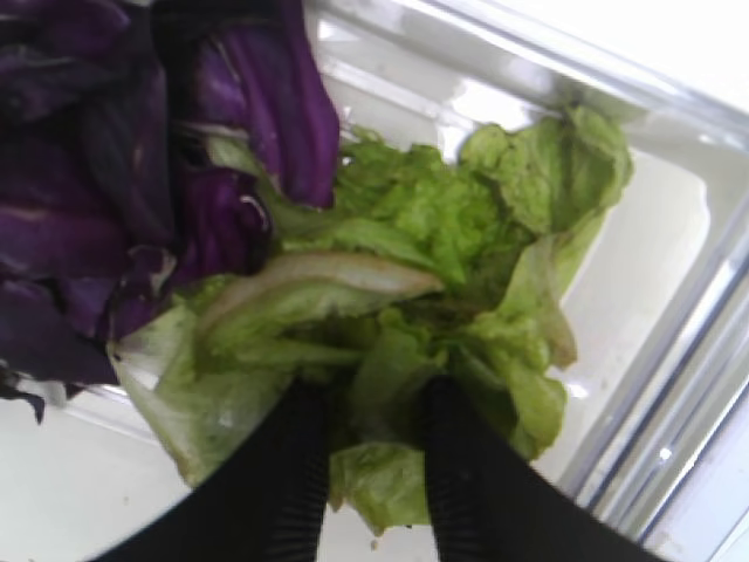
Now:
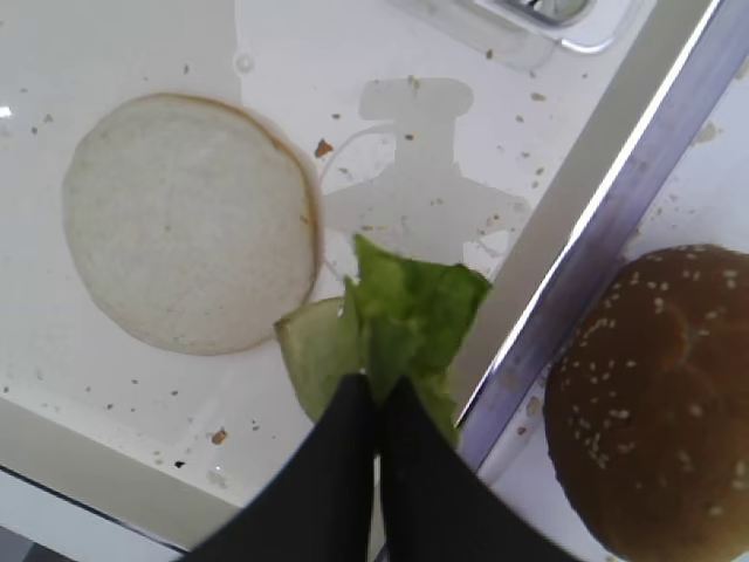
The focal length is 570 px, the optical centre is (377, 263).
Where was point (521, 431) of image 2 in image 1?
out of view
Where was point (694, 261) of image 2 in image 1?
out of view
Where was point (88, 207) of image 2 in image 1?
out of view
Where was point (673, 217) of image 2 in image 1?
out of view
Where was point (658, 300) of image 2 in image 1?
out of view
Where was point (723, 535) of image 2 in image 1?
out of view
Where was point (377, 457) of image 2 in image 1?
on the gripper
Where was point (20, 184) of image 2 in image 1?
out of view
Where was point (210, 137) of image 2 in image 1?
out of view
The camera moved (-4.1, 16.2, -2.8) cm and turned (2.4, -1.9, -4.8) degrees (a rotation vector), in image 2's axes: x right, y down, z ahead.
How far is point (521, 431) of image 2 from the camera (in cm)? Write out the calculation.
In image 1: out of view, so can't triangulate
Depth ~ 23.3 cm
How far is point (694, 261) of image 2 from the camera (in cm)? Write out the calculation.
In image 1: out of view, so can't triangulate
Depth ~ 15.3 cm
